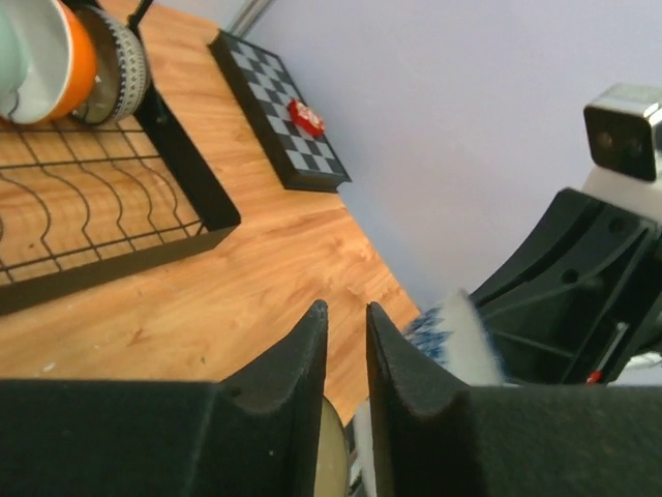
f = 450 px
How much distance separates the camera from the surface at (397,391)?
roughly 7.3 centimeters

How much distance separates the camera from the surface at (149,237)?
roughly 46.3 centimeters

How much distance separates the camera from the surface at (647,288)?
roughly 21.3 centimeters

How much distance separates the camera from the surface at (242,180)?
roughly 65.2 centimeters

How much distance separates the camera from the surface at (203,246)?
roughly 48.1 centimeters

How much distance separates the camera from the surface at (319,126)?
roughly 81.8 centimeters

